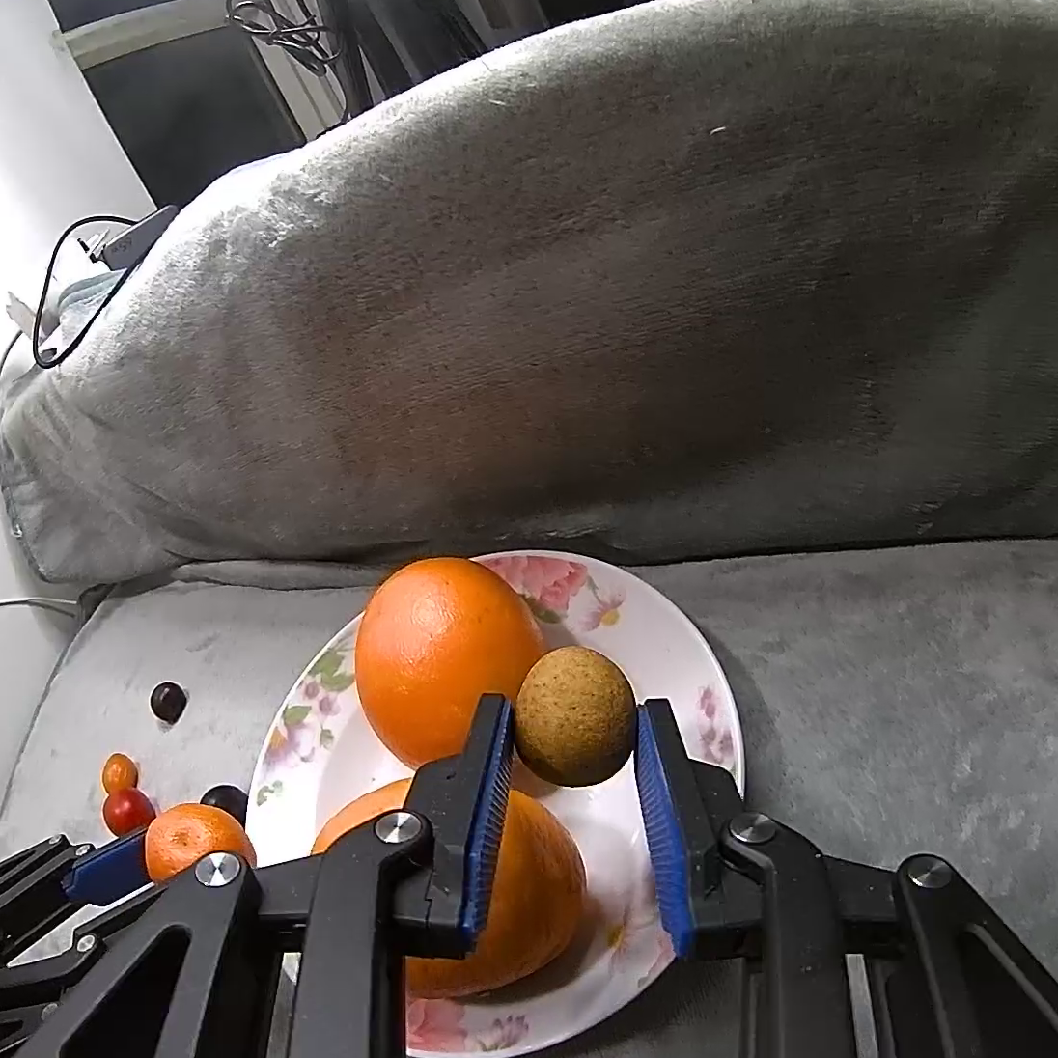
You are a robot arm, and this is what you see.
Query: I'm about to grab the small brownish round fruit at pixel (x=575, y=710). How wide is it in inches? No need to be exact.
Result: 1
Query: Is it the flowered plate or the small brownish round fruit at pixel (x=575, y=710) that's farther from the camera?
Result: flowered plate
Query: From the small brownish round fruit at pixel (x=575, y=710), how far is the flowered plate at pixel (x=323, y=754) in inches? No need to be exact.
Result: 6
